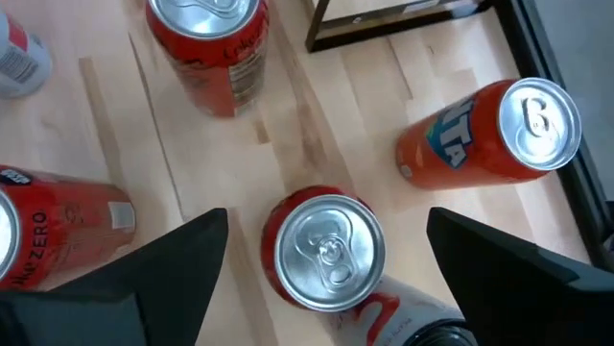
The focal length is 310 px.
Query: Scanning the camera image from right to left, does the red can at (67, 215) show up later than the gripper?
Result: yes
Query: Suppose the image were accidentally flipped top-to-bottom. On which side of centre would the white can at (24, 53) then be, left or right?
Result: left
